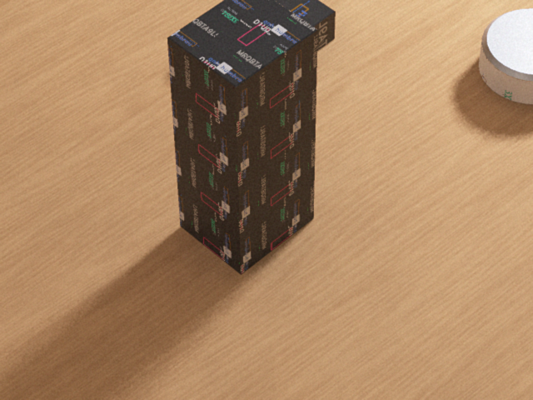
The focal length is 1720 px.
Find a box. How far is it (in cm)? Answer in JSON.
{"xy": [244, 127], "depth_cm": 117.1}
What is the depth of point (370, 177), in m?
1.350
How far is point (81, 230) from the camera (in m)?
1.316
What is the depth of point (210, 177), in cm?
123.5
